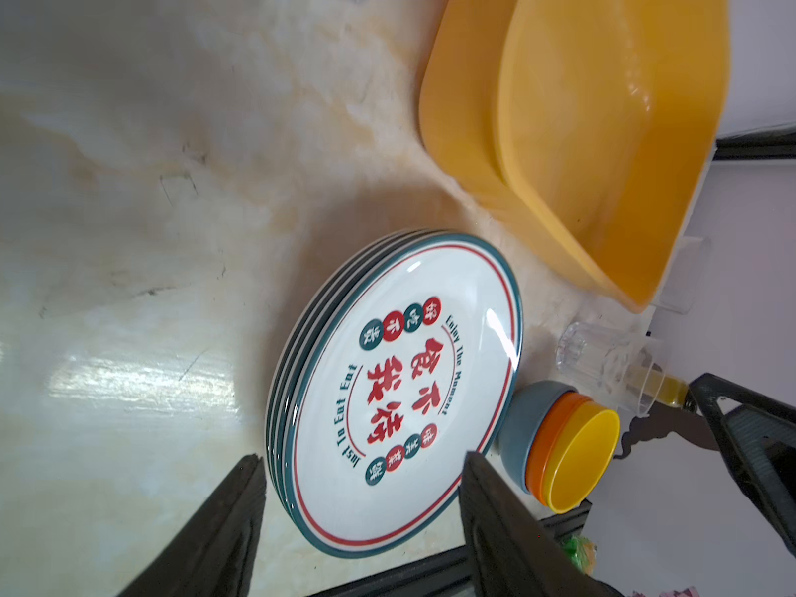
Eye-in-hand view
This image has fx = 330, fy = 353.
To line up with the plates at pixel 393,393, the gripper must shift right.
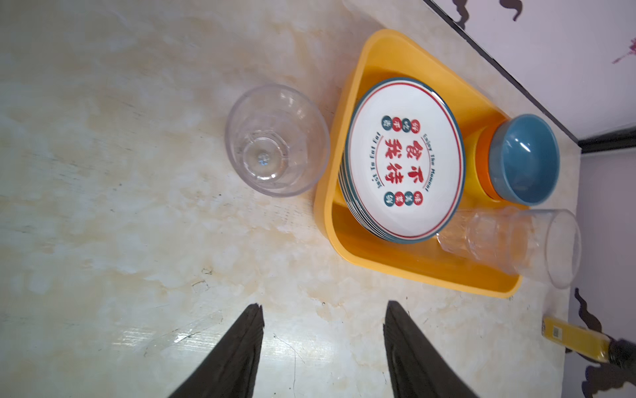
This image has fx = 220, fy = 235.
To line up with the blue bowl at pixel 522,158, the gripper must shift right.
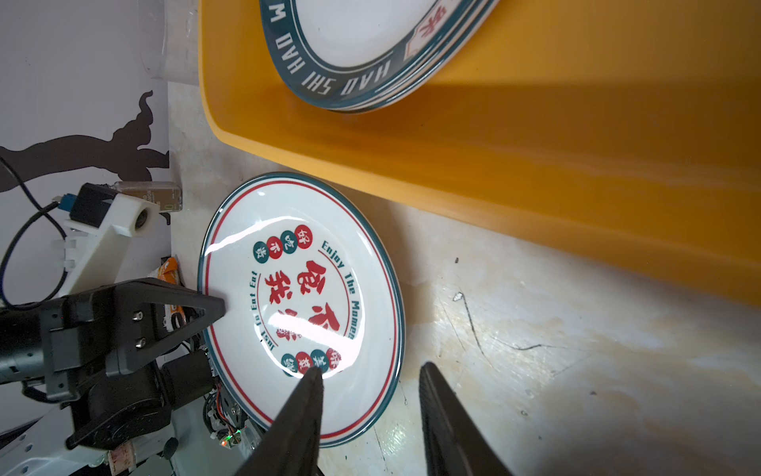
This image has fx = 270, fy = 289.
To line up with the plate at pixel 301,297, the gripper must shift left.
